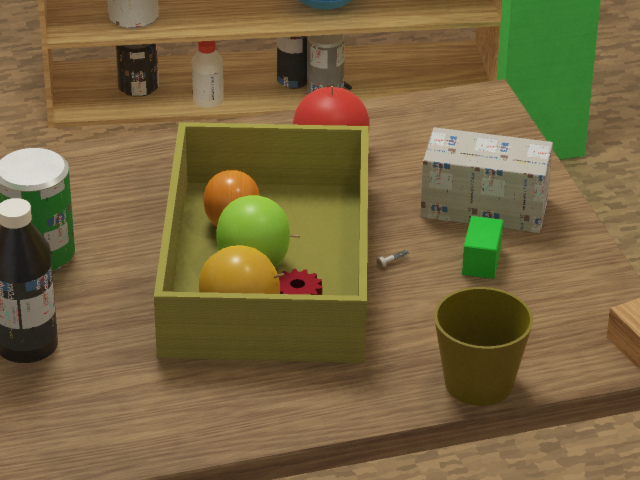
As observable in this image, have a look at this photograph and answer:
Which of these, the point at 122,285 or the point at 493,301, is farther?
the point at 122,285

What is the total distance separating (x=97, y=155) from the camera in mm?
2271

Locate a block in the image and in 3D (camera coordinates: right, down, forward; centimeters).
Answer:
(482,247), at (16.3, 0.8, 207.7)

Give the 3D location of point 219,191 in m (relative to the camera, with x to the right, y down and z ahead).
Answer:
(-0.103, -0.049, 2.117)

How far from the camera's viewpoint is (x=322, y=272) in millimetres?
2098

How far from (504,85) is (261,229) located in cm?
47.5

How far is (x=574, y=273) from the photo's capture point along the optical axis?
210.5cm

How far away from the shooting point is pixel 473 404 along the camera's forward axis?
6.358ft

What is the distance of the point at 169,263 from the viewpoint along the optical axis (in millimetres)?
2023

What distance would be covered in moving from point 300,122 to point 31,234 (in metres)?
0.414

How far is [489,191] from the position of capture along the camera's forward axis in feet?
7.031

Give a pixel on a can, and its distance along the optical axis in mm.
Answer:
(44,196), 2038 mm

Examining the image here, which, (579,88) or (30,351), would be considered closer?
(30,351)

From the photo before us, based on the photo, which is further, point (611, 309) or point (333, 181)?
point (333, 181)

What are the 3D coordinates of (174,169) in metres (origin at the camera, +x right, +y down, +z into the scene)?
(-0.148, -0.072, 2.117)

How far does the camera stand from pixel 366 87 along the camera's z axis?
12.250 ft

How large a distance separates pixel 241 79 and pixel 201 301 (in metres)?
1.837

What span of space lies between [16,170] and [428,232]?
0.432 meters

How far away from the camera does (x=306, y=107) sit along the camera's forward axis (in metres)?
2.229
